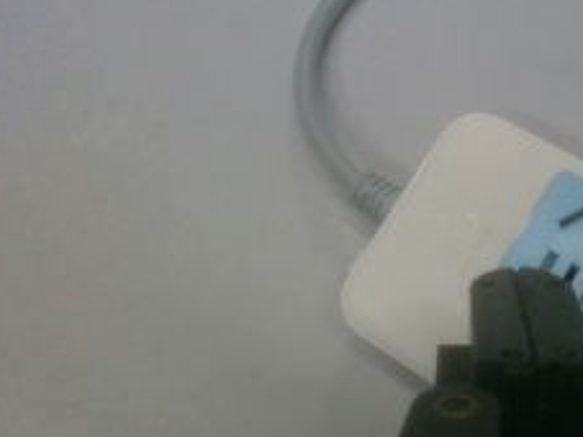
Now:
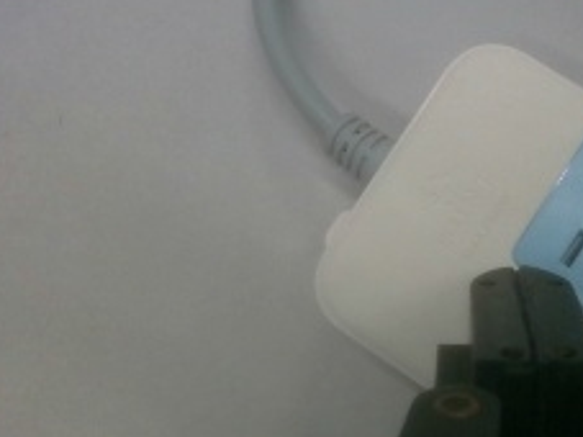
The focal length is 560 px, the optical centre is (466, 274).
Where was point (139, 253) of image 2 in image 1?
[197, 288]
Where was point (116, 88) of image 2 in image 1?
[185, 159]
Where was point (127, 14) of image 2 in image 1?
[195, 102]
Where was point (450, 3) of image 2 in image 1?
[449, 85]
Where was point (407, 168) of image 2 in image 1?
[413, 207]
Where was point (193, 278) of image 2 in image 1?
[241, 308]
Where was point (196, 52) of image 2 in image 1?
[248, 129]
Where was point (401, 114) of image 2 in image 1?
[411, 171]
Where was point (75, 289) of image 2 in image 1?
[144, 319]
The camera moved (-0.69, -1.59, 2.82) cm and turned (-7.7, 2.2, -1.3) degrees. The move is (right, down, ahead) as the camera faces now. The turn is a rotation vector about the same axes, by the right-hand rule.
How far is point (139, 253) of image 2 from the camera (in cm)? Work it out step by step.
Same point in image 1: (197, 288)
Lens distortion: small
Corrected for the turn = (197, 288) rotated by (7.7, -2.2, 1.3) degrees = (169, 205)
Disparity in y = 205 - 253 = -48 px
Pixels from centre = 205 - 274 = -69 px
Depth = (focal length * move down - pixels from centre * move ahead) / disparity = (560 * (-1.59) - (-69) * 2.82) / (-48) = (-890.4 - (-194.58)) / (-48) = -695.82 / (-48) = 14.5 cm
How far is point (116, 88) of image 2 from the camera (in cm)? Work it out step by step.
Same point in image 1: (185, 159)
Lens distortion: small
Corrected for the turn = (185, 159) rotated by (7.7, -2.2, 1.3) degrees = (150, 67)
Disparity in x = 150 - 116 = 34 px
Pixels from centre = 150 - 466 = -316 px
Depth = (focal length * move right - pixels from centre * move ahead) / disparity = (560 * (-0.69) - (-316) * 2.82) / 34 = (-386.4 - (-891.12)) / 34 = 504.72 / 34 = 14.8 cm
